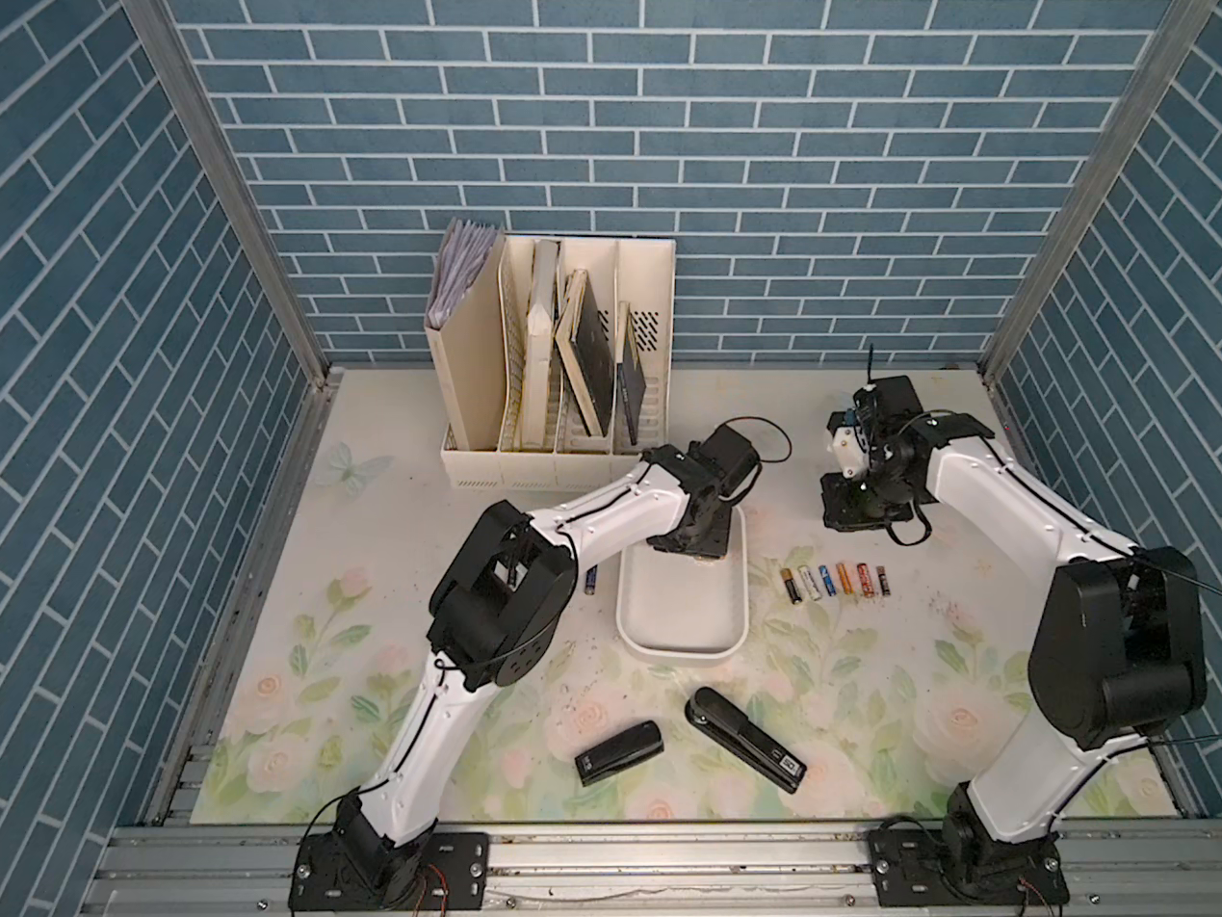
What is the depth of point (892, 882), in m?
0.741
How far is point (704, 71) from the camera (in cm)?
88.2
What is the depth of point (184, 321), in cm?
90.4
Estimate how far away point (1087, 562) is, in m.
0.501
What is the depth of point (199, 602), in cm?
93.7
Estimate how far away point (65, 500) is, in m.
0.707
